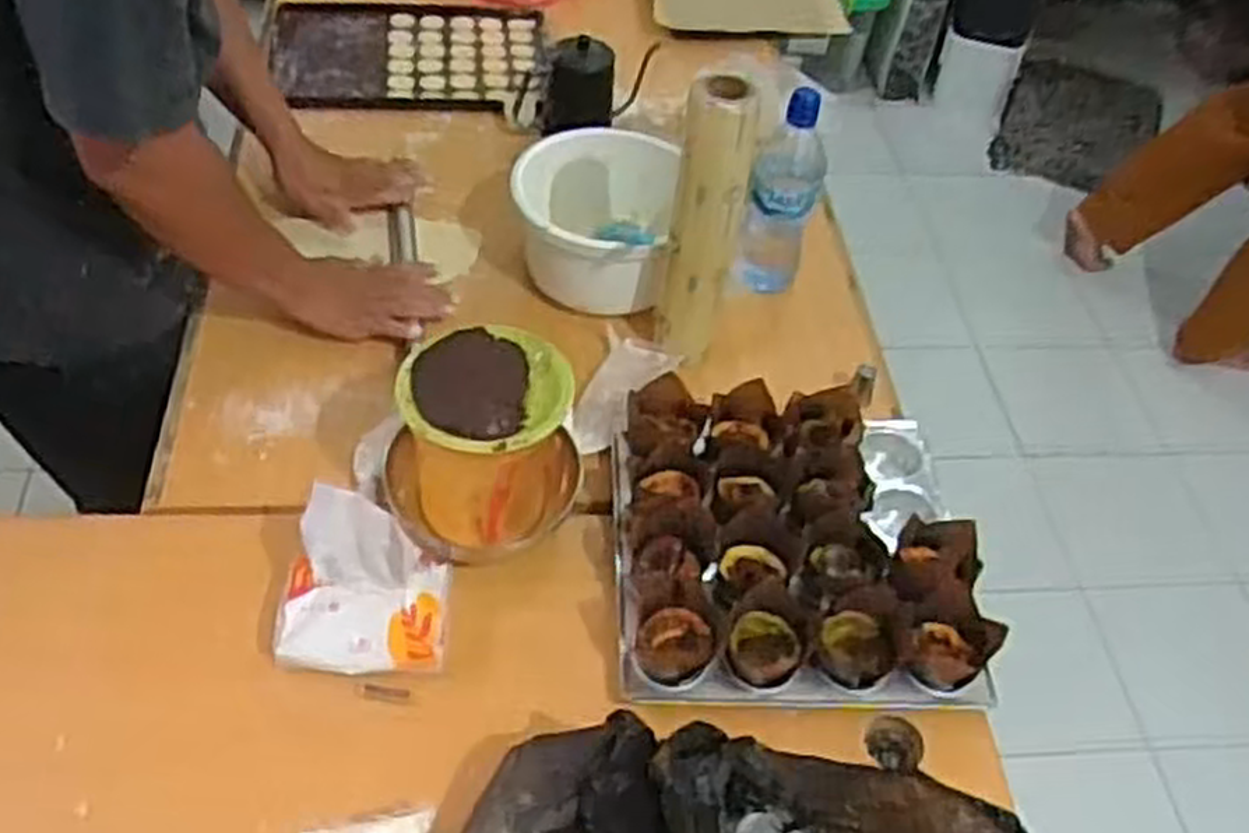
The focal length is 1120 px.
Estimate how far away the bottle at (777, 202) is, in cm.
118.6
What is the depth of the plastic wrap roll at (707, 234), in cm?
107.3
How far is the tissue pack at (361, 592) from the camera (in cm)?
88.9
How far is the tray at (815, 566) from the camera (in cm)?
99.0
